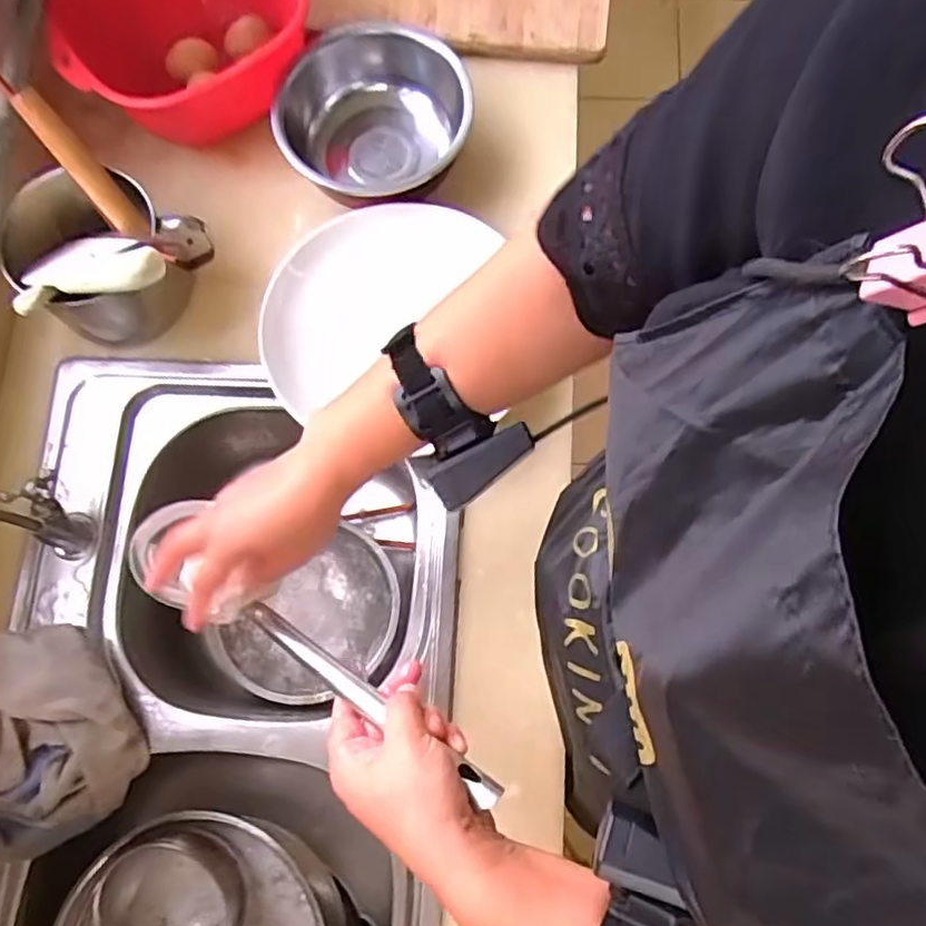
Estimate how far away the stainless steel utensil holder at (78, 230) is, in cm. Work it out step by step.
Endpoints: (1, 224), (203, 226)
Physical size ~ 18.4 cm
Size in the image = sqrt((203 - 1)**2 + (226 - 224)**2) = 202 px
Focal length ~ 690 px
Depth = focal length * physical size / size in the image = 690 * 18.4 / 202 = 62.9 cm
